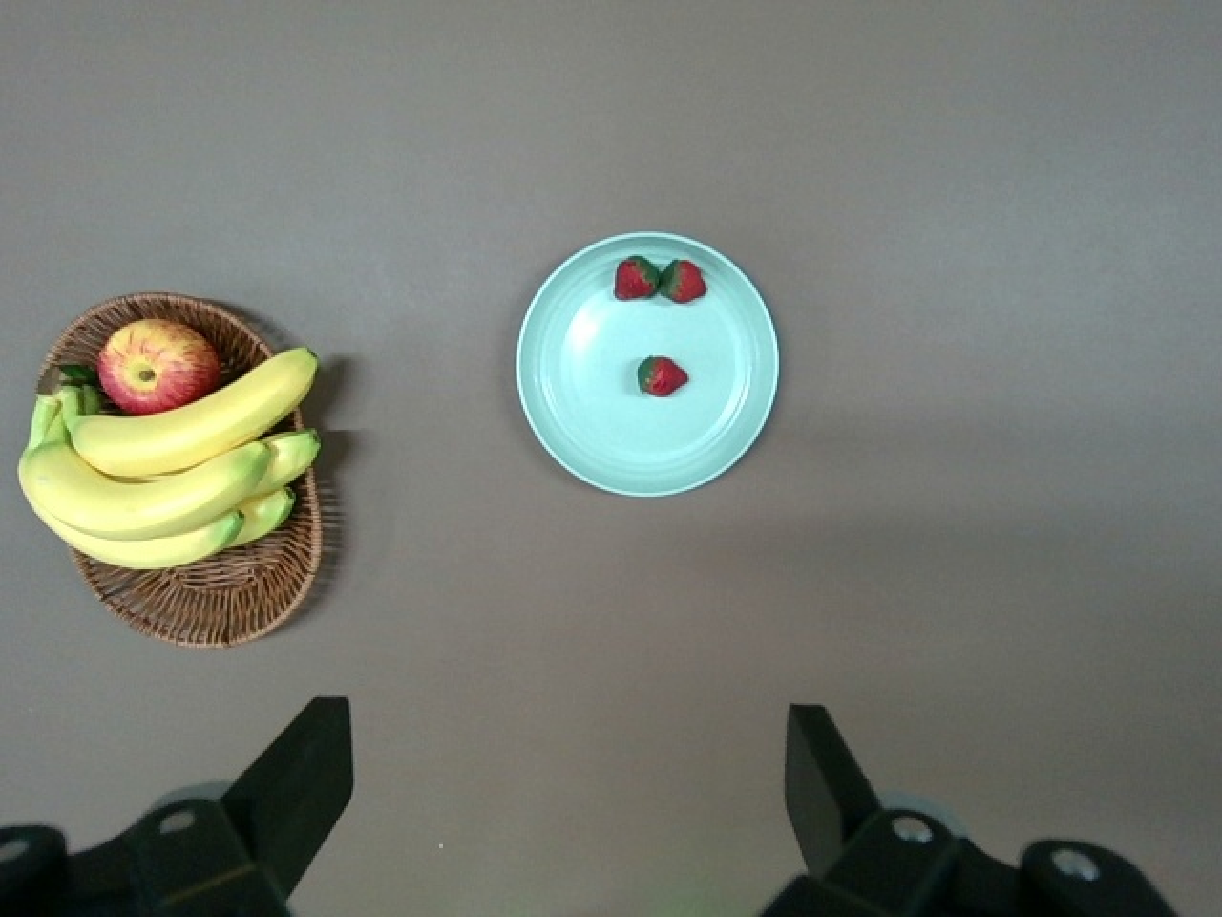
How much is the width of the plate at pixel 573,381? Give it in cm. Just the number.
20.0
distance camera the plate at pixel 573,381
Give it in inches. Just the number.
22.9
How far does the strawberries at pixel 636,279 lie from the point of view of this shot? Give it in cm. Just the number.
54.2
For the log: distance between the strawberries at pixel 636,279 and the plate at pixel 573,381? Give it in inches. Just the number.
3.7
